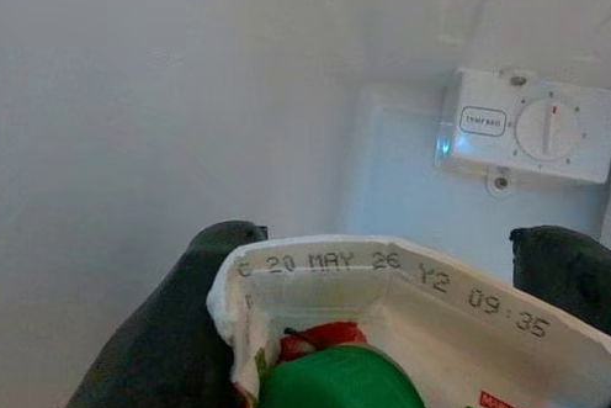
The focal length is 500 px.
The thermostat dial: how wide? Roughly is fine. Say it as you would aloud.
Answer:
Three centimetres.
